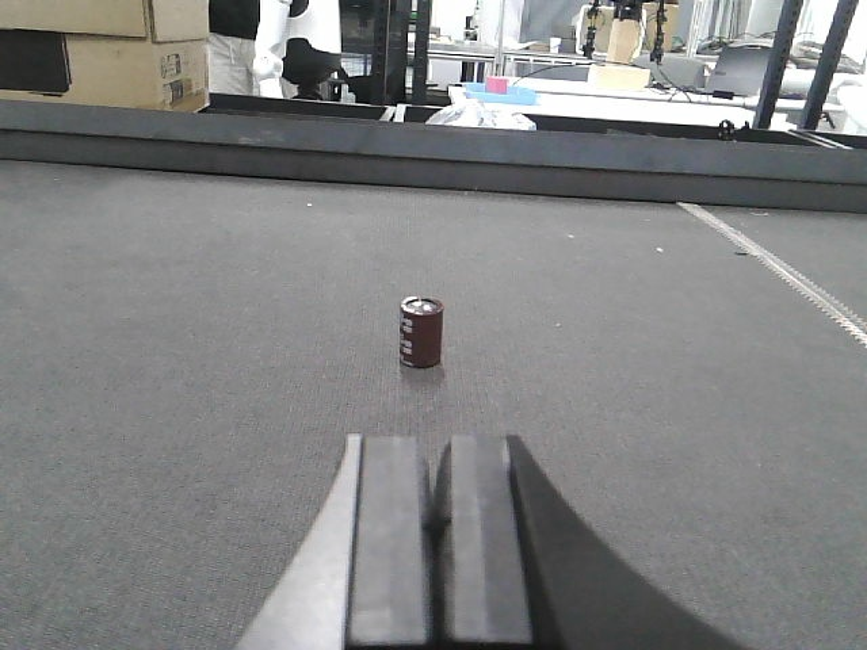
Hey, how wide's the cylindrical capacitor @ (421, 333)? [mm] Answer in a sentence.
=> The true width of the cylindrical capacitor @ (421, 333) is 28 millimeters.
Which is farther out, the long black rail @ (408, 134) or the cylindrical capacitor @ (421, 333)? Answer in a sentence.
=> Comparing how far the long black rail @ (408, 134) and the cylindrical capacitor @ (421, 333) are from the camera, the farther is the long black rail.
How long is the cylindrical capacitor @ (421, 333) in reality? [mm] Answer in a sentence.
=> Taking its longest dimension, the cylindrical capacitor @ (421, 333) measures about 47 millimeters.
how far the cylindrical capacitor @ (421, 333) from the long black rail @ (408, 134)
[mm] Answer in a sentence.
=> The real-world distance between the cylindrical capacitor @ (421, 333) and the long black rail @ (408, 134) is approximately 504 millimeters.
